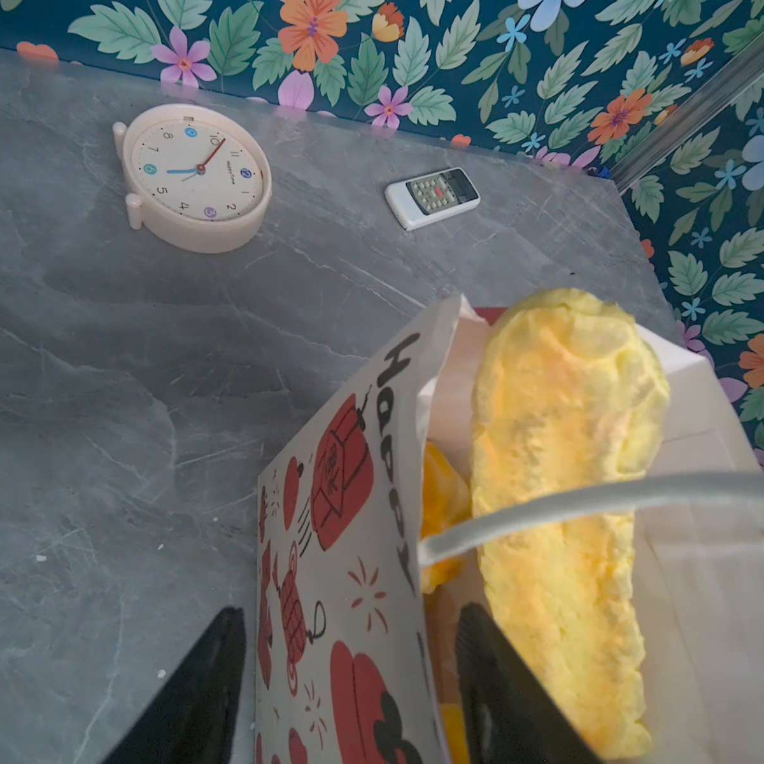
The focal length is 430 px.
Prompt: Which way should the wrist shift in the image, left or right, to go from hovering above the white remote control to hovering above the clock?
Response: left

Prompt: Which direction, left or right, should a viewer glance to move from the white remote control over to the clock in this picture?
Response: left

